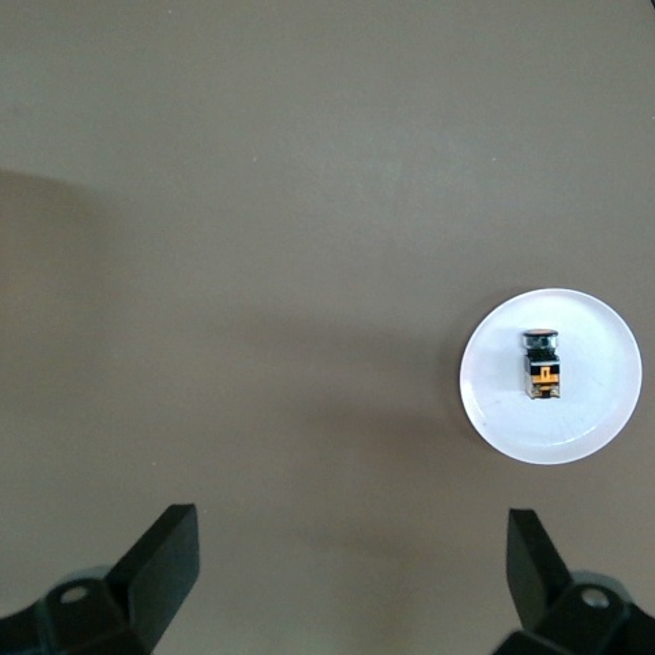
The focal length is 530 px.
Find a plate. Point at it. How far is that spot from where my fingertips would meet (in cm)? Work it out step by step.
Where the fingertips would meet: pixel (357, 521), depth ≈ 16.4 cm
Plate: pixel (535, 430), depth ≈ 56.1 cm
Ahead = object depth - fingertip depth = 56.1 - 16.4 = 39.7 cm
Right of the fingertips ≈ 16.3 cm
Down from the fingertips ≈ 4.7 cm
Distance = sqrt(ahead^2 + right^2 + down^2) = sqrt(39.7^2 + 16.3^2 + 4.7^2) = 43.2 cm
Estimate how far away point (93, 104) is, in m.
0.535
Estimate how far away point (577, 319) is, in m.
0.543
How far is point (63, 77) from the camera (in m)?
0.532
